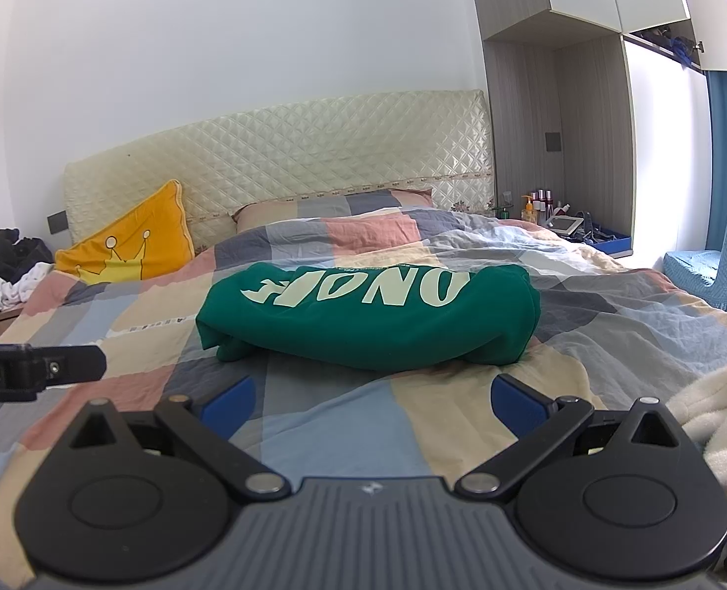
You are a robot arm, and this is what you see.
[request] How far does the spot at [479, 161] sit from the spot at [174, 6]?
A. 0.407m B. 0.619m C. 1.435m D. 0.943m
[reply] C
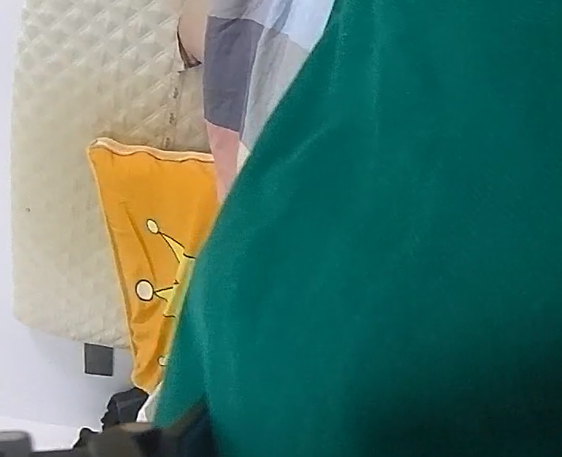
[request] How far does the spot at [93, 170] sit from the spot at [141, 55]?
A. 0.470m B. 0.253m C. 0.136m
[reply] B
